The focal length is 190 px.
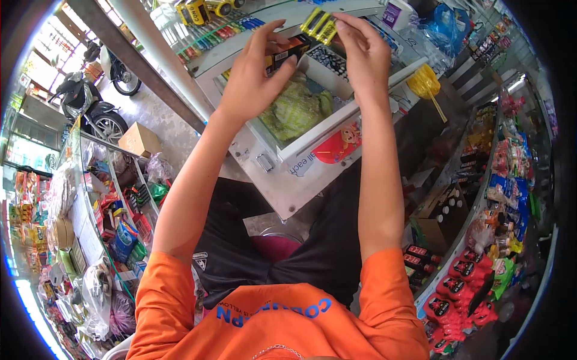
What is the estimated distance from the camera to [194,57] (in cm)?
23.0

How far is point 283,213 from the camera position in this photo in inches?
15.06

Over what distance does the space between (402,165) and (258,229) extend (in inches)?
46.83

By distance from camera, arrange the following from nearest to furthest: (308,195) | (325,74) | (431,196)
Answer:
(325,74)
(308,195)
(431,196)

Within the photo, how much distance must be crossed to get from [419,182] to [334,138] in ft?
3.192

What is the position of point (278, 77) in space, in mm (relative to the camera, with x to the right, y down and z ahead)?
(-4, -136, 217)

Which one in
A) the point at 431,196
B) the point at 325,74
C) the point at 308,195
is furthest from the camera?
the point at 431,196

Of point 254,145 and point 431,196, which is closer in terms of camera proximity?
point 254,145

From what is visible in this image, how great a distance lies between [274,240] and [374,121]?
1.468 ft

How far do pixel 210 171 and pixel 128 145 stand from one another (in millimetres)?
1473

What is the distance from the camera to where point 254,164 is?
0.400m

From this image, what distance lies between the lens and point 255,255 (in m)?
0.487

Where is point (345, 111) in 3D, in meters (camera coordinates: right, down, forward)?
(0.095, -0.105, 0.253)

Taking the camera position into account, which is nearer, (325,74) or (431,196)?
(325,74)

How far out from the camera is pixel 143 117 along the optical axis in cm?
143.5

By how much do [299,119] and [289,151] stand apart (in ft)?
0.192

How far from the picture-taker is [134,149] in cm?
109.1

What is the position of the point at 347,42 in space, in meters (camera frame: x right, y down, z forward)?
(0.088, -0.186, 0.185)

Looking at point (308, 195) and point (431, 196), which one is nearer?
point (308, 195)

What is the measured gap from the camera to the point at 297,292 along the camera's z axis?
0.297m

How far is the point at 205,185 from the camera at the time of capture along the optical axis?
0.242m

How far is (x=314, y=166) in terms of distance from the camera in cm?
40.1

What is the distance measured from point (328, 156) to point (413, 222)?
2.396 feet
